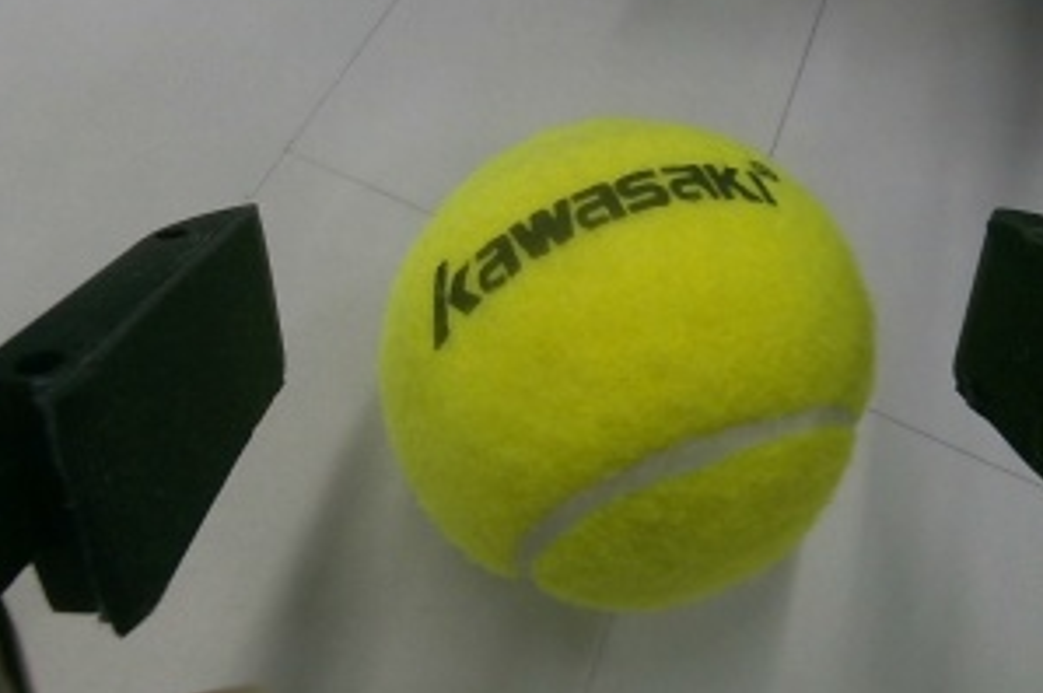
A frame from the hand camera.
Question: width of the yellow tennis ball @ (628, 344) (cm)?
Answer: Maybe 5.8 centimetres.

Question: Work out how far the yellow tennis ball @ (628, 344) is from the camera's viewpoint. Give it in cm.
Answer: I'd say 7.8 centimetres.

